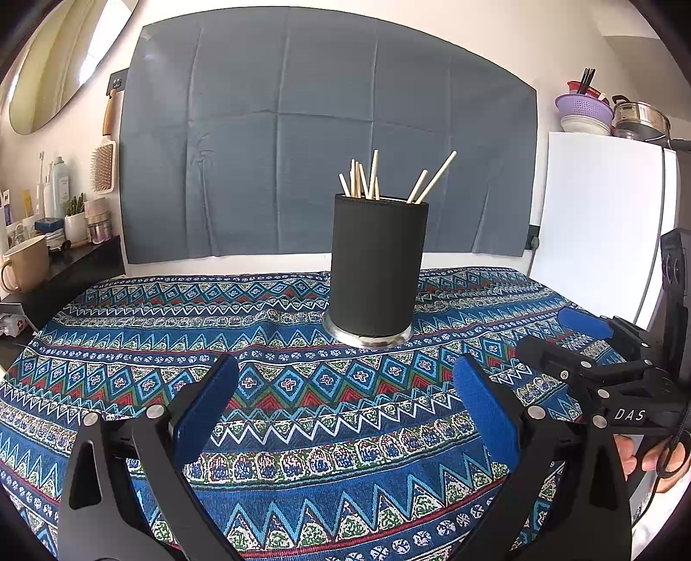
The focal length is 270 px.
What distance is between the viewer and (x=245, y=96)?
423 mm

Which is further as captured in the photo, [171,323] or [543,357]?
[171,323]

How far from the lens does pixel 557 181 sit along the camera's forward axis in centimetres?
63.8

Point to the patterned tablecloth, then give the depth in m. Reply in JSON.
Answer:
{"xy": [302, 440], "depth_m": 0.176}

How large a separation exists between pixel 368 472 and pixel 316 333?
18.7 cm

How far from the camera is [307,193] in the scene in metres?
0.540

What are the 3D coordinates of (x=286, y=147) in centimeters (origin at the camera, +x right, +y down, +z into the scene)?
(-12.1, -27.5, 49.0)

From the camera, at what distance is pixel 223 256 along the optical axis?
547mm

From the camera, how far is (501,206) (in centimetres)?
67.8

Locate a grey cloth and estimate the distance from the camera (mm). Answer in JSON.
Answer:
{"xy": [324, 143], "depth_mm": 505}

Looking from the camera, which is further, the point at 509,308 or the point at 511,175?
the point at 511,175

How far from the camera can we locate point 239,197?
0.506 meters

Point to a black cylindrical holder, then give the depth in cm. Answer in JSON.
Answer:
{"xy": [375, 268], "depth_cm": 27.2}

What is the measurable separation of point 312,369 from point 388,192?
0.457m

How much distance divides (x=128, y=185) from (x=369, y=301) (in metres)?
0.579

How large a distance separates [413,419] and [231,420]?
0.502ft

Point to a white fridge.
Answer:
(600, 225)

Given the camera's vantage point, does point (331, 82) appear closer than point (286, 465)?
No

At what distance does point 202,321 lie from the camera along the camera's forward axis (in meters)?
0.315

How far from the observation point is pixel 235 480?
0.132 meters

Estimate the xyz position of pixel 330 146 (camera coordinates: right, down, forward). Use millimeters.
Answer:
(-31, -285, 510)
